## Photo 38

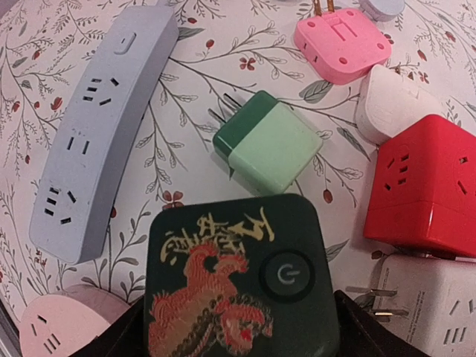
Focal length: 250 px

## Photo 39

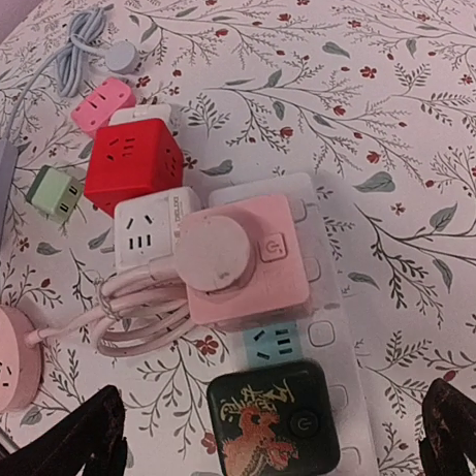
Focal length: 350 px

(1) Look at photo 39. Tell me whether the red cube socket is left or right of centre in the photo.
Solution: Left.
